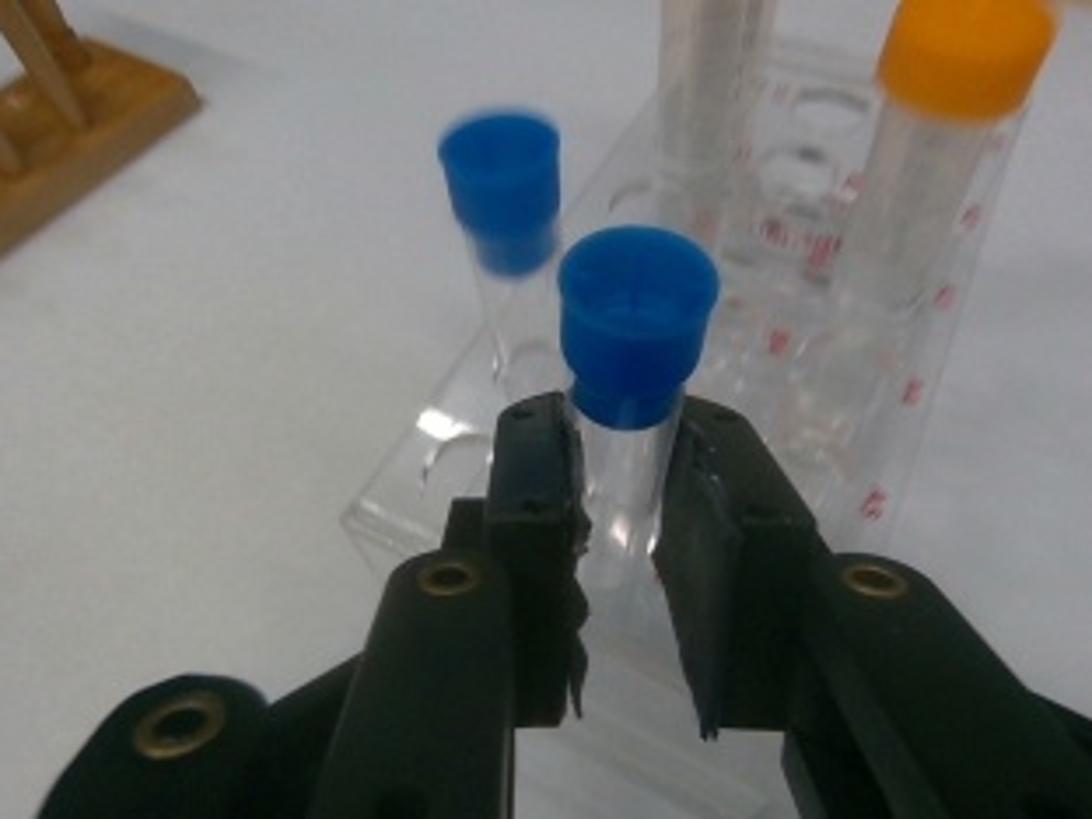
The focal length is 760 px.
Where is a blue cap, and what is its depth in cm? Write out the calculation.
Position in the image: (638, 278)
Edge pixels: (638, 229), (638, 428)
Size in the image = 428 - 229 = 199 px
Physical size ≈ 1.8 cm
Depth = focal length · physical size / size in the image = 760 · 1.8 / 199 = 6.9 cm
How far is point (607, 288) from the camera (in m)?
0.06
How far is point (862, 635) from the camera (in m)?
0.06
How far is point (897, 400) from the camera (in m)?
0.13
